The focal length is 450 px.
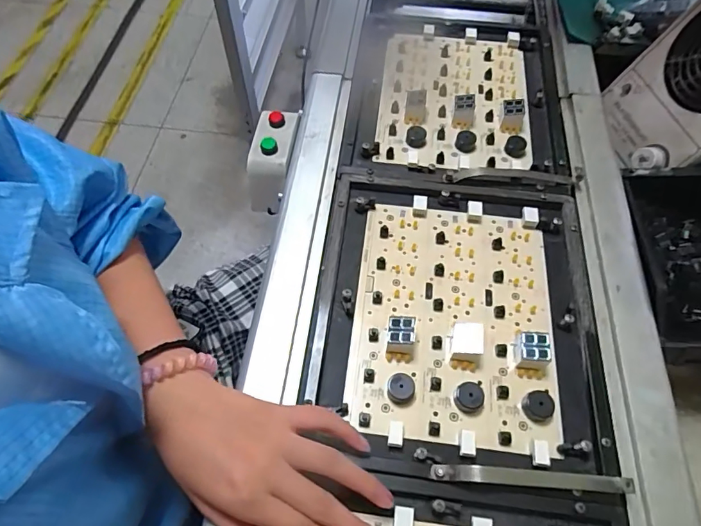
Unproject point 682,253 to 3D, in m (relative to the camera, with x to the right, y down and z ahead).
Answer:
(0.336, -0.009, 0.460)

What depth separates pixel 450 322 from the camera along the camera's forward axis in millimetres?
389

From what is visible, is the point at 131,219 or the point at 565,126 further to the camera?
the point at 565,126

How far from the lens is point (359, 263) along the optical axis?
1.366 feet

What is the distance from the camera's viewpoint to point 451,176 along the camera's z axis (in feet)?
1.48

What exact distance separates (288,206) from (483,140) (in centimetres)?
22.4

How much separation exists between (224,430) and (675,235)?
0.47m

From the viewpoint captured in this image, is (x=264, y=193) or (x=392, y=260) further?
(x=264, y=193)

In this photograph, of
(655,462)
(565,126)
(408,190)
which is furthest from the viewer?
(565,126)

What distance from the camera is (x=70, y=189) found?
35.7cm

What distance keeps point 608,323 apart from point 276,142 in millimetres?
352

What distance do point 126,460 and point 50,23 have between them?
2.24 metres

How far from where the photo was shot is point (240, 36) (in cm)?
95.7

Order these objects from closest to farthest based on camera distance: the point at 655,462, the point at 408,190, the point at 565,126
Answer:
the point at 655,462, the point at 408,190, the point at 565,126

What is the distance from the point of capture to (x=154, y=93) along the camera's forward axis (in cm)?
159.2

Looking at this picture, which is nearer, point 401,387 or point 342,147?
point 401,387

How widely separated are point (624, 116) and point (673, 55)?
7.2cm

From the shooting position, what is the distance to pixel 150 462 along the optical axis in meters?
0.33

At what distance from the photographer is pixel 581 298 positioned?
0.39 m

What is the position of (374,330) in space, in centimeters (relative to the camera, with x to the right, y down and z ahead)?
(2.0, 5.6, 37.9)

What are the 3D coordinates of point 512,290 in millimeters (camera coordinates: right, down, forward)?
(144, 25, 404)

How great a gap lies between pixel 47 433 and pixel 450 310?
294 mm

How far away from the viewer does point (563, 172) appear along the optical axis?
45.7 cm
